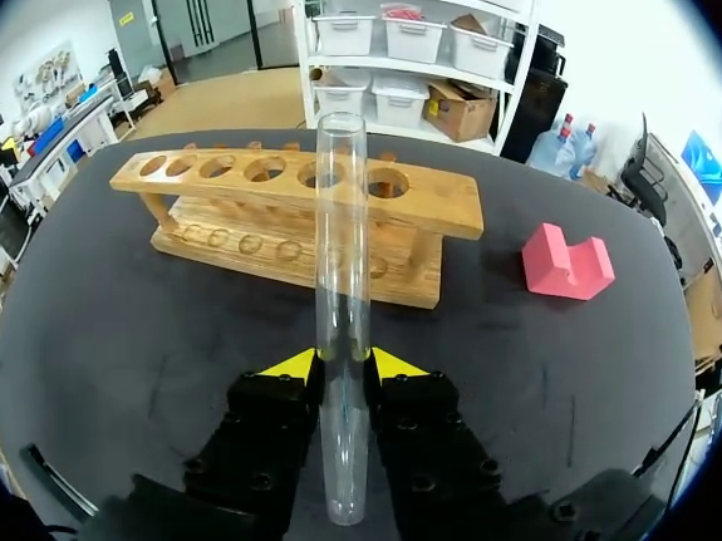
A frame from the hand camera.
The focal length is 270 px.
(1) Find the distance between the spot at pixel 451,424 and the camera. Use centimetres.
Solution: I'd estimate 6.6 cm.
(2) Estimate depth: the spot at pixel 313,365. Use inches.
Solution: 3.8 in, roughly.
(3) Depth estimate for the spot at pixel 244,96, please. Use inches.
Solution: That's 77.0 in.
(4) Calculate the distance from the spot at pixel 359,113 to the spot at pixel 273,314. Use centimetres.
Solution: ~146.0 cm
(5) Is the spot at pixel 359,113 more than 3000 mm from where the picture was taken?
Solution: Nope.
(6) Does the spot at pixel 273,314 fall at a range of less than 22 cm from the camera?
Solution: Yep.
